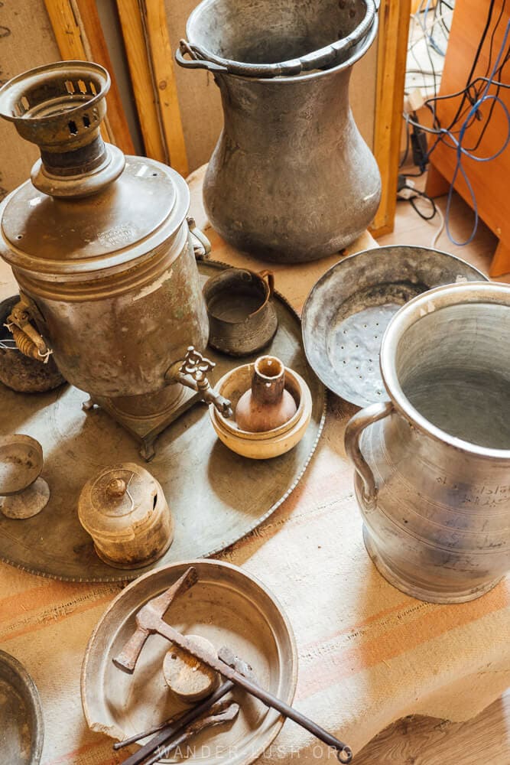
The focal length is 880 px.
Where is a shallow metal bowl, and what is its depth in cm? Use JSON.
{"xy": [368, 313], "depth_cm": 132.2}
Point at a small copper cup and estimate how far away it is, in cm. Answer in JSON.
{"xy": [241, 310], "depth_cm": 132.3}
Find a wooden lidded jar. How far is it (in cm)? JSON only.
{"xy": [126, 515], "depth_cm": 100.7}
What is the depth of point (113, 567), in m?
1.079
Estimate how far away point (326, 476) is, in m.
1.156
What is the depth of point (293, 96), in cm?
114.4
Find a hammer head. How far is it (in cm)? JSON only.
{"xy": [151, 608], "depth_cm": 94.1}
